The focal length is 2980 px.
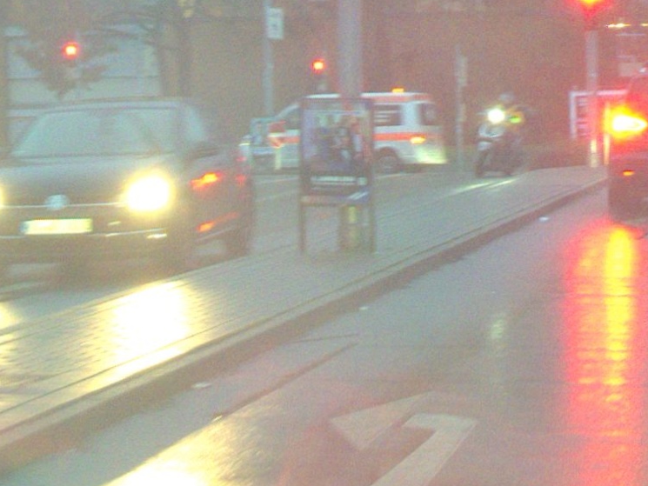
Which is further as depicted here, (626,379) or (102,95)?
(626,379)

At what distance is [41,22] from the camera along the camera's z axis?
1045 centimetres

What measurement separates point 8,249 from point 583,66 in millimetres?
41032

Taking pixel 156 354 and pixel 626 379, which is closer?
pixel 156 354

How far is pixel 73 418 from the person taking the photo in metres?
10.5

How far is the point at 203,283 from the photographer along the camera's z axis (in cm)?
1048

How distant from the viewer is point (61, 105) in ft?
34.2

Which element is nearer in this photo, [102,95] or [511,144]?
[102,95]

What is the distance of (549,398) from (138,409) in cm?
4120

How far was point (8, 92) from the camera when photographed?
10.5 m

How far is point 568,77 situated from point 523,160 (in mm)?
1610

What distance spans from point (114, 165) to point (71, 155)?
18 centimetres

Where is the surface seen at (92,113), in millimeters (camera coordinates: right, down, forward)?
(-818, -454, 10554)

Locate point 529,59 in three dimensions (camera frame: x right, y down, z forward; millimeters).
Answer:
(3530, -3132, 51182)

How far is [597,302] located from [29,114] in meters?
41.1

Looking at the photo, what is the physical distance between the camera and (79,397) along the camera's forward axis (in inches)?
412

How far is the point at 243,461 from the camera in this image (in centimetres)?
1038

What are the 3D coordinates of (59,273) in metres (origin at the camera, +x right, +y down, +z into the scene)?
(-0.93, 0.11, 10.52)

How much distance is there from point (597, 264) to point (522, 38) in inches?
160

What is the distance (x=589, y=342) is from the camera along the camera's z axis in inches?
2018

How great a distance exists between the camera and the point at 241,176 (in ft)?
35.0
